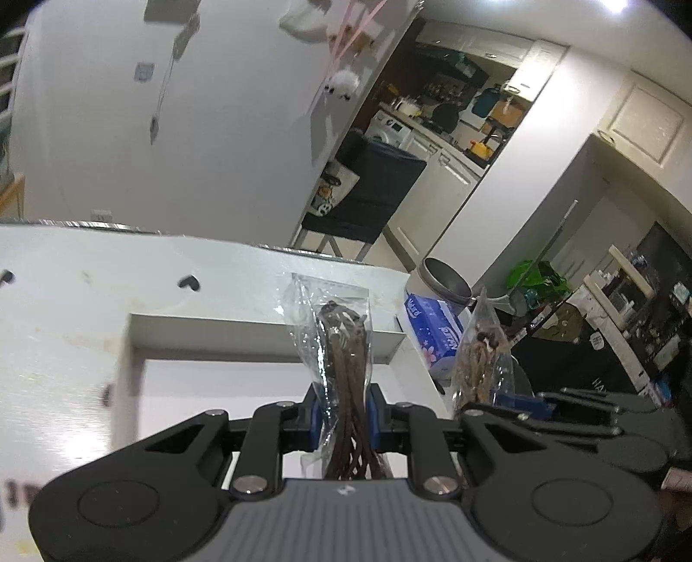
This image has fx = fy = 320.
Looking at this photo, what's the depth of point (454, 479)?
roughly 6 cm
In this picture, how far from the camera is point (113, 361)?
roughly 25 cm
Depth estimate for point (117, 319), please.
roughly 28 cm
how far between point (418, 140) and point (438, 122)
roughly 50 cm
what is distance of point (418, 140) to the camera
roughly 217 cm
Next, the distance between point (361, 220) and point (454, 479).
roughly 134 cm
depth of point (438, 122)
roughly 239 cm
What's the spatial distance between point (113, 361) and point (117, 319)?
roughly 5 cm
